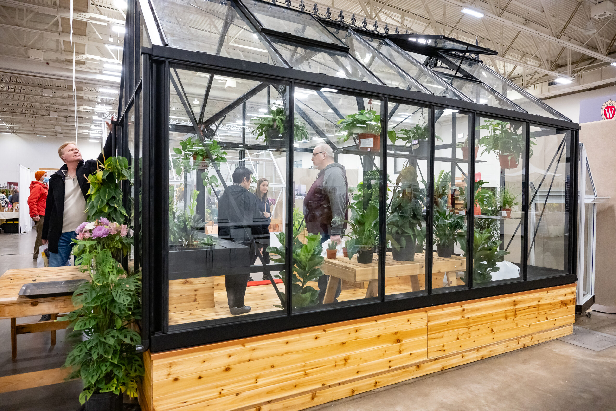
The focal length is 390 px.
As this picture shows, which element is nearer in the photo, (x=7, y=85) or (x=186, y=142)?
(x=186, y=142)

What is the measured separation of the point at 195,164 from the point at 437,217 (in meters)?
2.23

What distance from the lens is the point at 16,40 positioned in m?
9.56

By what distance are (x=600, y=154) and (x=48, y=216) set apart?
688 cm

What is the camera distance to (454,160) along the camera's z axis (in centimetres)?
355

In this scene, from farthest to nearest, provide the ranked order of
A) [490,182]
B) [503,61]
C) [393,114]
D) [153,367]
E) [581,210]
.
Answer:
[503,61], [581,210], [490,182], [393,114], [153,367]

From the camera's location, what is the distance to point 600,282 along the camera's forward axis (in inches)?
213

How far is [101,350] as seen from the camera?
2.30m

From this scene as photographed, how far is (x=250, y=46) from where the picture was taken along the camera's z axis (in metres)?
2.98

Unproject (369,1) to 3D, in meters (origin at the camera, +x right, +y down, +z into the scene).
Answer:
(1.30, -4.33, 8.16)

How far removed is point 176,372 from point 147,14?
238 cm

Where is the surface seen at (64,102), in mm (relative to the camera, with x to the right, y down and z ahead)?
(-8934, -3775, 14148)

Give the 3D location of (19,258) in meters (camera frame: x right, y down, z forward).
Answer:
(-6.10, 1.11, 8.13)

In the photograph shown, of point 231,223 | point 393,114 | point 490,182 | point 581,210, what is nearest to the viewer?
point 231,223

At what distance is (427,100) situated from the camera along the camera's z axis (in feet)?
10.8

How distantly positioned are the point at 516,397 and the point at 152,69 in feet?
11.4

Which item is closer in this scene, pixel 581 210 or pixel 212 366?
pixel 212 366

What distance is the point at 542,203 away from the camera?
431 cm

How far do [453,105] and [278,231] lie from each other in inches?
78.2

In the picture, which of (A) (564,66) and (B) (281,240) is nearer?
(B) (281,240)

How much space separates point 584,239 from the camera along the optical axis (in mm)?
5145

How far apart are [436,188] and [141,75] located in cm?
250

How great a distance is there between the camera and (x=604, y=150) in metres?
5.38
